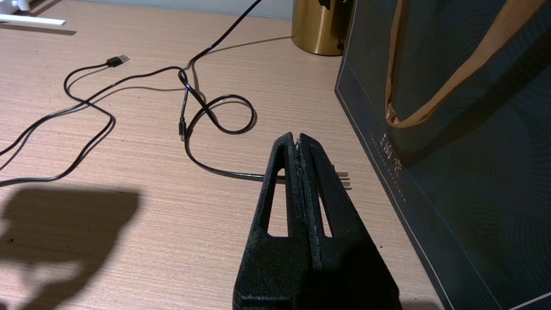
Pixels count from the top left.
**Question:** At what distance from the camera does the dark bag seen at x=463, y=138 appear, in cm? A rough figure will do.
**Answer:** 23

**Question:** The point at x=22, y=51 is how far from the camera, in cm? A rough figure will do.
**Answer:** 49

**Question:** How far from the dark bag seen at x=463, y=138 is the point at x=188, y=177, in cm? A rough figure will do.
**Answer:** 27

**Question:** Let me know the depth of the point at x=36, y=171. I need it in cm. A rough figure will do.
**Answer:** 34

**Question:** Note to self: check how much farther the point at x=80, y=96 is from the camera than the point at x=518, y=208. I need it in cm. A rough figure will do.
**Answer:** 23

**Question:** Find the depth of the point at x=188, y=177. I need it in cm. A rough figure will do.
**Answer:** 34

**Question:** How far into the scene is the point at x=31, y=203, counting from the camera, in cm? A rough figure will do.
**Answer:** 31

